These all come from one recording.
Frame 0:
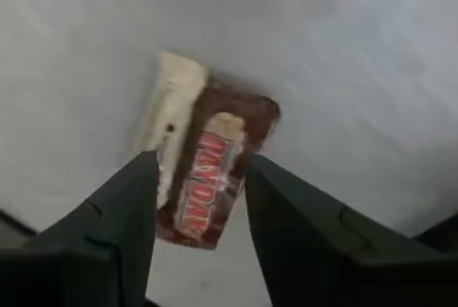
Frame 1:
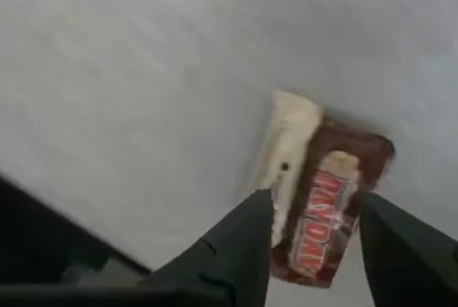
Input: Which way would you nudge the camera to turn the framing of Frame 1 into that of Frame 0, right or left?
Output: right
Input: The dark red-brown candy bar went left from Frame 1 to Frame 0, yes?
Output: yes
